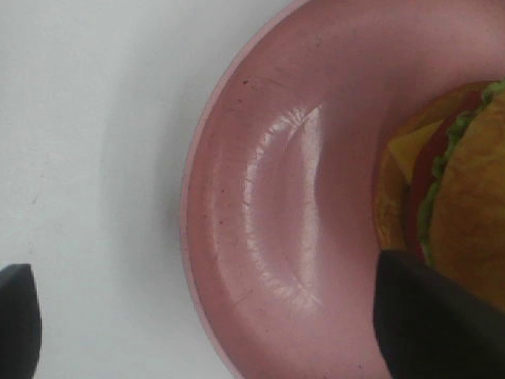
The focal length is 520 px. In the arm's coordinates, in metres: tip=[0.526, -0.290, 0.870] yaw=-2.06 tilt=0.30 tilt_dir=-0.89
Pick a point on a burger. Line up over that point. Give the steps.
Burger: at (486, 188)
Going straight down, the gripper lands at: (159, 202)
Error right in the picture ≈ 0.097 m
Error up in the picture ≈ 0.018 m
Picture right, in the arm's axes = (cos(yaw), sin(yaw)) = (cos(-2.06), sin(-2.06)) = (-0.470, -0.883)
Picture up, in the arm's axes = (-sin(yaw), cos(yaw)) = (0.883, -0.470)
Move = error right × picture right + error up × picture up = 0.097 × (-0.470, -0.883) + 0.018 × (0.883, -0.470) = (-0.030, -0.094) m
Goal = tip + move = (0.526, -0.290) + (-0.030, -0.094) = (0.496, -0.384) m
Length of the move = √((-0.030)² + (-0.094)²) = 0.099 m
Already lined up (within 0.02 m)? 0.099 ≥ 0.02, so no
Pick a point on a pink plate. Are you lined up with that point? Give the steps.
Pink plate: at (281, 198)
Going straight down, the gripper lands at: (159, 202)
Error right in the picture ≈ 0.056 m
Error up in the picture ≈ 0.001 m
Picture right, in the arm's axes = (cos(yaw), sin(yaw)) = (cos(-2.06), sin(-2.06)) = (-0.470, -0.883)
Picture up, in the arm's axes = (-sin(yaw), cos(yaw)) = (0.883, -0.470)
Move = error right × picture right + error up × picture up = 0.056 × (-0.470, -0.883) + 0.001 × (0.883, -0.470) = (-0.025, -0.050) m
Goal = tip + move = (0.526, -0.290) + (-0.025, -0.050) = (0.501, -0.340) m
Length of the move = √((-0.025)² + (-0.050)²) = 0.056 m
Lined up (within 0.02 m)? 0.056 ≥ 0.02, so no
